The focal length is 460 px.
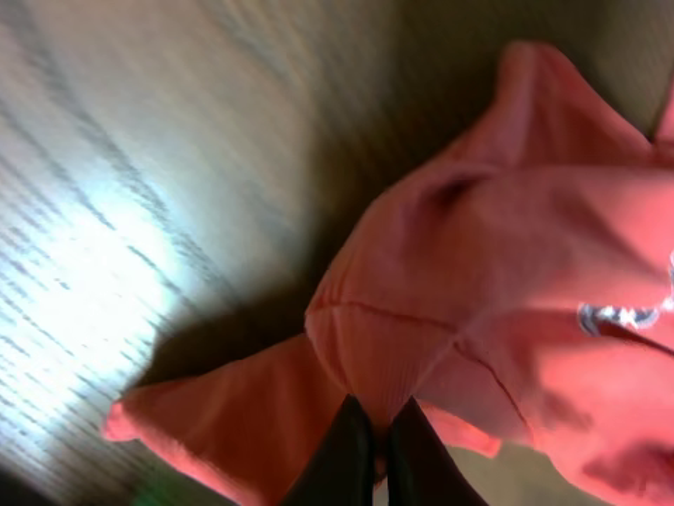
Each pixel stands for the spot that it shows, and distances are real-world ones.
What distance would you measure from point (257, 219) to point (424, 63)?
0.309 ft

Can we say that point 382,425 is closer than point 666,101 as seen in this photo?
Yes

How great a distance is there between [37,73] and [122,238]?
0.062 meters

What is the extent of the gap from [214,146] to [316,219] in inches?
1.94

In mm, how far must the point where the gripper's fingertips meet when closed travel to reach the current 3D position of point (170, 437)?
115

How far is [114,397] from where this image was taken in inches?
7.88

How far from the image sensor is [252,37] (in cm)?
17.2

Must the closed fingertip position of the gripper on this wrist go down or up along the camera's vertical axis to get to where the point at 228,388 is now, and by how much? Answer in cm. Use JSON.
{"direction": "down", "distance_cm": 2.1}

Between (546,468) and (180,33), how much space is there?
0.942 ft

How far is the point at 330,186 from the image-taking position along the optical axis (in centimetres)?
19.2

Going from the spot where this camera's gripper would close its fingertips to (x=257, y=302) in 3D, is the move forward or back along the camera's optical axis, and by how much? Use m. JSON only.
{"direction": "forward", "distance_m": 0.105}

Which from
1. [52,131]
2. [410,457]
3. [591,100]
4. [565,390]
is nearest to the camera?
[410,457]

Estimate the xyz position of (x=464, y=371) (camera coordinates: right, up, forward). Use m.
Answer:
(0.058, -0.054, 0.203)

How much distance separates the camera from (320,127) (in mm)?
185

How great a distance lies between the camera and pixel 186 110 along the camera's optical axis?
17.5cm

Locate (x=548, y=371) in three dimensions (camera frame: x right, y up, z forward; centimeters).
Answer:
(10.3, -5.8, 21.3)

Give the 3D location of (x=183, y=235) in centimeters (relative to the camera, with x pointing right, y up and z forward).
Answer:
(-6.0, 0.7, 18.7)

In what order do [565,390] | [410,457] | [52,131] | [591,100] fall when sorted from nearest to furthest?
[410,457], [52,131], [591,100], [565,390]

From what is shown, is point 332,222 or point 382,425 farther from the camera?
point 332,222

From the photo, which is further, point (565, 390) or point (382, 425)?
point (565, 390)

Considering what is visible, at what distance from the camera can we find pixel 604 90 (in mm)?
202

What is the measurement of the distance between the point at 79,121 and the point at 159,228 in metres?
0.046

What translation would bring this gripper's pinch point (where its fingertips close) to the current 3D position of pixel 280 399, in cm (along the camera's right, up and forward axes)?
(-3.0, -2.5, 9.1)

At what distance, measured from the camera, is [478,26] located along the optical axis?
0.185m

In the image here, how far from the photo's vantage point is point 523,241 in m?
0.181

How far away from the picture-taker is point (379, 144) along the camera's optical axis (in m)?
0.191

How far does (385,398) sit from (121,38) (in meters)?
0.154
